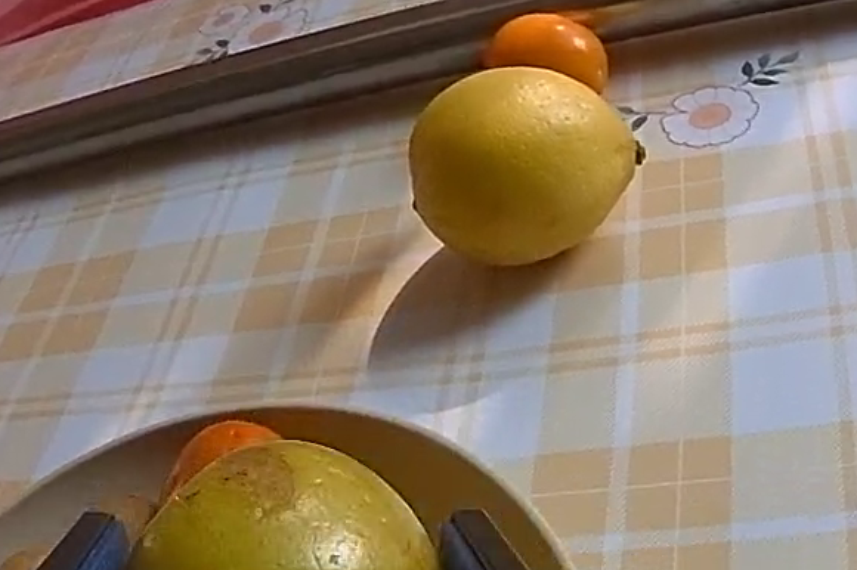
Looking at the yellow fruit located at (519,163), how wide is it (mm)? No need to be exact.
56
What depth does the camera see the yellow fruit located at (519,163) at (mm)? No need to be exact.
283
